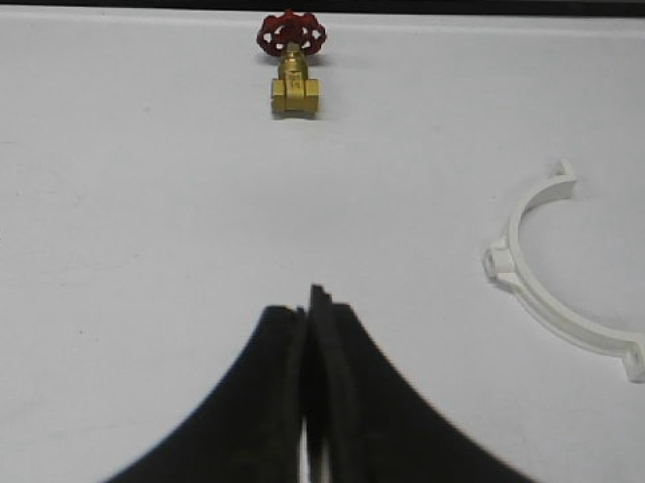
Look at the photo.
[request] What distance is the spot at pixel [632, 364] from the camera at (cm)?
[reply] Looks like 37.9 centimeters.
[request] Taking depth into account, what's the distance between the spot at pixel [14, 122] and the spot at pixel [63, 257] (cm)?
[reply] My estimate is 12.2 centimeters.
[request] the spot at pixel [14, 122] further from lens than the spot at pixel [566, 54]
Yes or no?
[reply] no
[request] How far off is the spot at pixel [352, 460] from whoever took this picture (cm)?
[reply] I'd estimate 7.4 centimeters.
